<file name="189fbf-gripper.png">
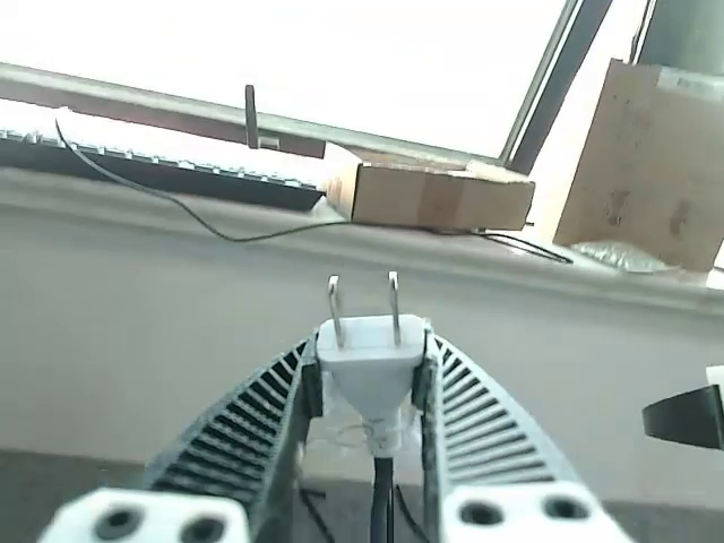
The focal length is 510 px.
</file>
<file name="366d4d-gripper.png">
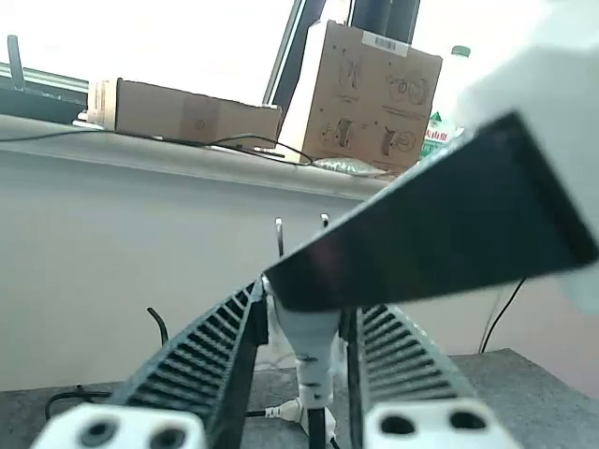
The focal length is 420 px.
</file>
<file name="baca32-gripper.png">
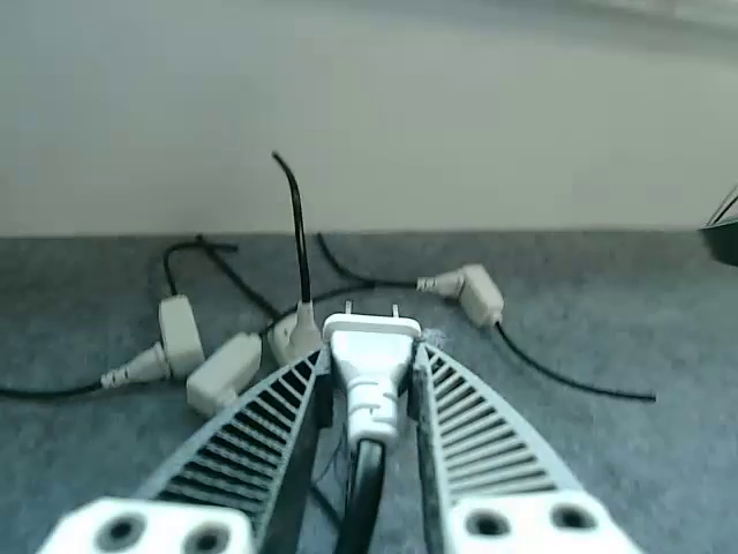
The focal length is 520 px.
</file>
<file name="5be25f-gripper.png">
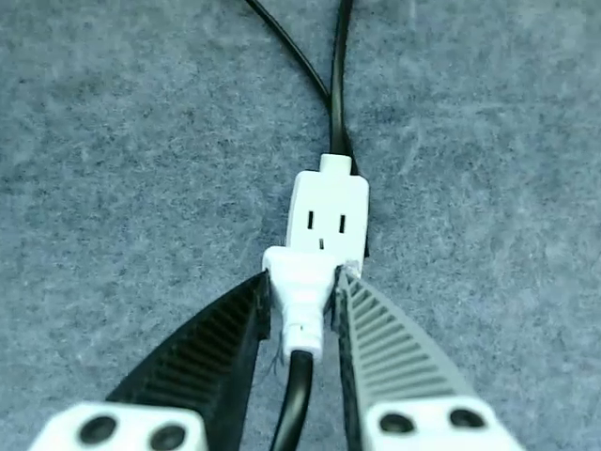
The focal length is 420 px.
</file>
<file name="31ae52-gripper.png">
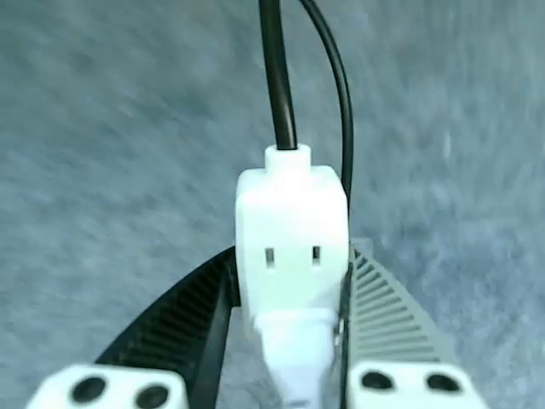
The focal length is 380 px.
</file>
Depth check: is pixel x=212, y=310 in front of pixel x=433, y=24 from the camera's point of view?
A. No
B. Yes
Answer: B
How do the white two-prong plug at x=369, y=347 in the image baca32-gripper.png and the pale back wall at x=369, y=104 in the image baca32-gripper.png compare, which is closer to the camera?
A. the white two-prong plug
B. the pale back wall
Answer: A
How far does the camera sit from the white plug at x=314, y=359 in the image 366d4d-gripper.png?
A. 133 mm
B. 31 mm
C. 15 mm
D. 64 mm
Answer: A
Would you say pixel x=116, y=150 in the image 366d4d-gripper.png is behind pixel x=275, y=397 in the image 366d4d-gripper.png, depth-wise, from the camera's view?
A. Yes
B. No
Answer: B
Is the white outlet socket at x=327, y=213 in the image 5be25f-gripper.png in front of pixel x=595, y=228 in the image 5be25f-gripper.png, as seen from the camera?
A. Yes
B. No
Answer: A
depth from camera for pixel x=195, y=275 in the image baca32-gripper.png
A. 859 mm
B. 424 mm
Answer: B
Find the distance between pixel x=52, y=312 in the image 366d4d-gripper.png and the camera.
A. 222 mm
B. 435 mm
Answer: B
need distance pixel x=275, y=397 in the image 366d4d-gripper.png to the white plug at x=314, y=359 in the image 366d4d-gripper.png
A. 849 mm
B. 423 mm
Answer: B
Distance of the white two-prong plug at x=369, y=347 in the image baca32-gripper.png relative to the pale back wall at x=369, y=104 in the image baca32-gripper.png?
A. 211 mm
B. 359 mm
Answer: B
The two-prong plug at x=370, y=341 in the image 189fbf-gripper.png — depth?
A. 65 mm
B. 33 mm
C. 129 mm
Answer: C
